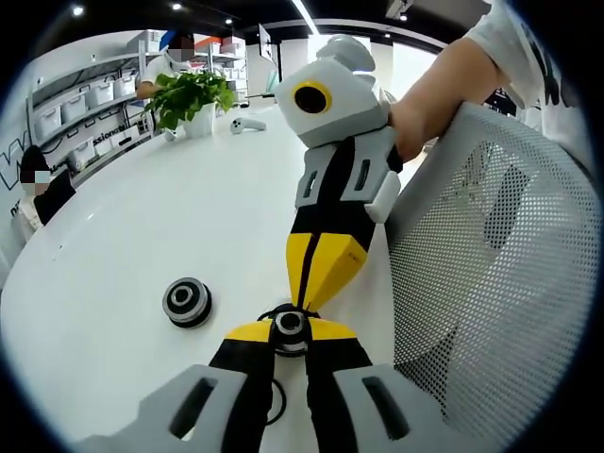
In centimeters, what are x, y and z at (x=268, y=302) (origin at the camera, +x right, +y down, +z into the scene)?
(-2.5, 5.9, 15.5)

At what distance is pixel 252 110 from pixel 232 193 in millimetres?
1153

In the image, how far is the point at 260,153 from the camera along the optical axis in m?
0.424

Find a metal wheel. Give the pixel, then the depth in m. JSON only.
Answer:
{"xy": [290, 324], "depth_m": 0.126}

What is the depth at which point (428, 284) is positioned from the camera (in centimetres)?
15.2

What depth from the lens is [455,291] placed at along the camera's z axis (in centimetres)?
12.3

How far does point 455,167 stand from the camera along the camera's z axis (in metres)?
0.159

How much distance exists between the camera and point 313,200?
0.453ft

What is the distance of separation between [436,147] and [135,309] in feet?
1.214

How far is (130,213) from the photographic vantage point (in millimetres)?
262

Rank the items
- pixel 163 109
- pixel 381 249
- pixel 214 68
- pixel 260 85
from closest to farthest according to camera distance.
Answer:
pixel 381 249 → pixel 163 109 → pixel 214 68 → pixel 260 85

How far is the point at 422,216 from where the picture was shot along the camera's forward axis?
0.648 ft

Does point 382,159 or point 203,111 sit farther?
point 203,111

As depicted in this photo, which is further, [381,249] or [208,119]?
[208,119]

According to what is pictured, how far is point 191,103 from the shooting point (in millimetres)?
524

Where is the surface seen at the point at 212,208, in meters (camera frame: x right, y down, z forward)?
(-0.119, -0.030, 0.261)

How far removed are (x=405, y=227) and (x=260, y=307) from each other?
18.3 cm

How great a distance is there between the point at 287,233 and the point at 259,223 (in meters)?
0.039
